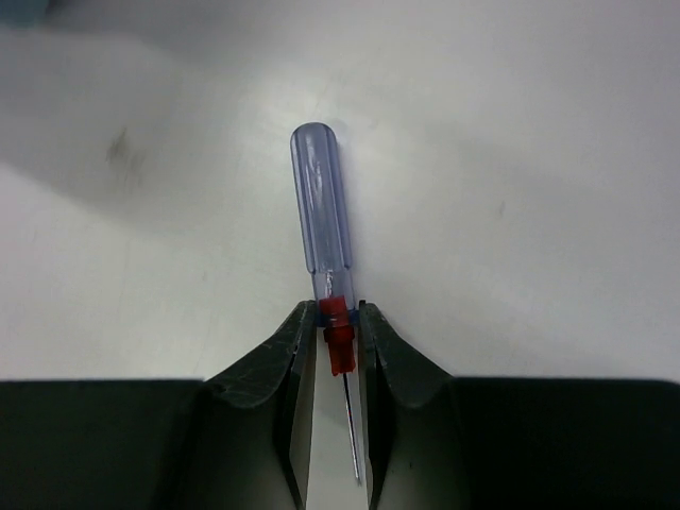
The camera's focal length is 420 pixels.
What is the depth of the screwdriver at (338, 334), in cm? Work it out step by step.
True size ≈ 13.0 cm
Edges: (310, 124), (359, 483)
Size in the image = √((359 − 310)² + (483 − 124)²) = 362 px
Depth = focal length × true size ÷ size in the image = 420 × 13.0 ÷ 362 = 15.1 cm
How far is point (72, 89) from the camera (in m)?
0.16
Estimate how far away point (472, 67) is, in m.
0.15
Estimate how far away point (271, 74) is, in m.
0.15
